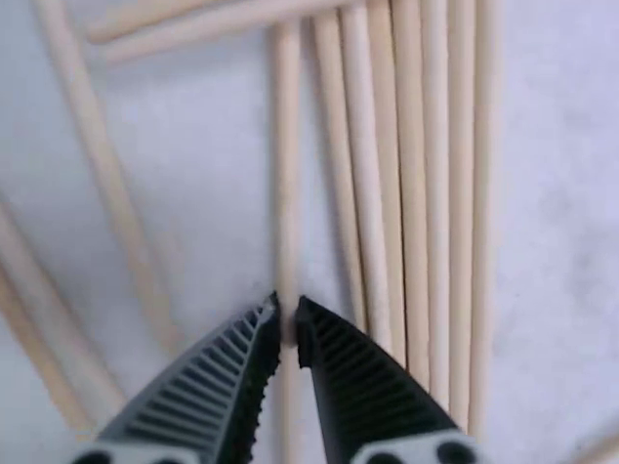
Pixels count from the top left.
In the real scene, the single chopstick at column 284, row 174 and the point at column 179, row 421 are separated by 6.4 cm, point to point.
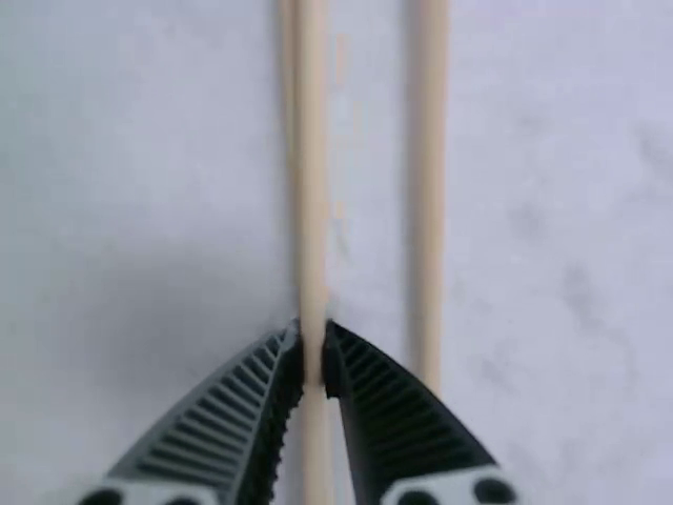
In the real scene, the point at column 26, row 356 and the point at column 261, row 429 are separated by 9.0 cm, point to point.
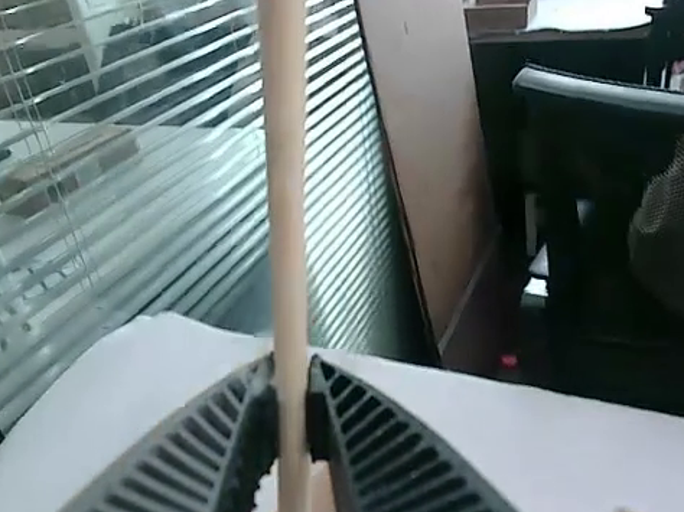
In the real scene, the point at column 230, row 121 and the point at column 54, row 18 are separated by 25.0 cm, point to point.
